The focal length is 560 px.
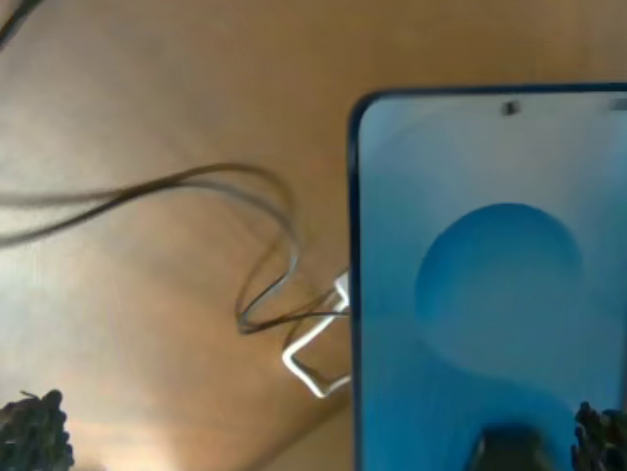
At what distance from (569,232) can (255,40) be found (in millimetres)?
207

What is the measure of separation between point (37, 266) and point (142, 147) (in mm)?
98

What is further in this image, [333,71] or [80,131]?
[333,71]

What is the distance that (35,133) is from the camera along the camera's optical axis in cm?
26.5

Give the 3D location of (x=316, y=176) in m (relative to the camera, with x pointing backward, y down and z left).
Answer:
(-0.401, -0.042, -0.002)

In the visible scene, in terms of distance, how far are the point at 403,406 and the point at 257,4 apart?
210 millimetres

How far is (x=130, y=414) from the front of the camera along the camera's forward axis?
0.535 meters

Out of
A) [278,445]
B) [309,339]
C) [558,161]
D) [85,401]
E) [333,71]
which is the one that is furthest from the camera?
[278,445]

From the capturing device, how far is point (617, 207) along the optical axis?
0.132m

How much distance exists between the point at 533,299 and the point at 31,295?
30.9 cm

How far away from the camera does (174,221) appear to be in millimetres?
361

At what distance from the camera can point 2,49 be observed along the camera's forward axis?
0.230m

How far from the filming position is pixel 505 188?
129 millimetres

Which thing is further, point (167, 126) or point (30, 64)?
point (167, 126)

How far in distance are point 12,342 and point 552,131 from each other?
36.3cm

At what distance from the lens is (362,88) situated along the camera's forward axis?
35.7 cm

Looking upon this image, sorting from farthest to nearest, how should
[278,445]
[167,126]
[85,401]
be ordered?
1. [278,445]
2. [85,401]
3. [167,126]

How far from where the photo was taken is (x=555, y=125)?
0.126m

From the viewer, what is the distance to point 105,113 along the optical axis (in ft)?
0.906

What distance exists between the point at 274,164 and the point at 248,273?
0.384ft

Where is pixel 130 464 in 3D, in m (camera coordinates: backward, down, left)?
(-0.628, 0.256, 0.205)

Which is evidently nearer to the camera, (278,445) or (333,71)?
(333,71)

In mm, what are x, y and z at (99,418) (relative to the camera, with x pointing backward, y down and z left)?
(-511, 165, 194)
